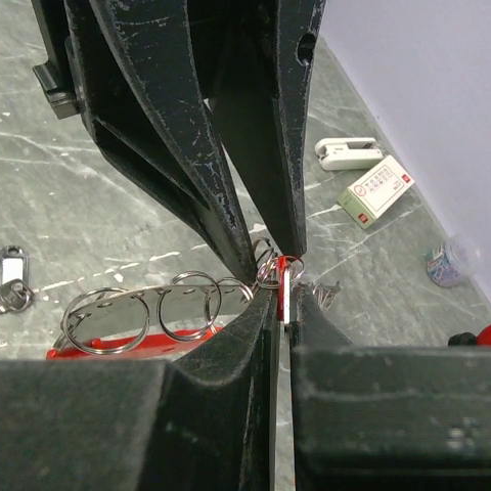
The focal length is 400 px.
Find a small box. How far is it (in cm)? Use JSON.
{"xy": [365, 199], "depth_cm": 52.3}
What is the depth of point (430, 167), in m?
0.643
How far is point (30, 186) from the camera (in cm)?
37.7
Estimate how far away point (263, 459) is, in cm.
7.2
